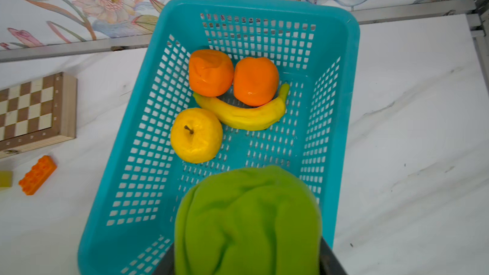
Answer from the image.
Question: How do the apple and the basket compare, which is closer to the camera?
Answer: basket

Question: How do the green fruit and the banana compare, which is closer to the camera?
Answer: green fruit

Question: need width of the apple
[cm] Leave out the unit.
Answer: 7.2

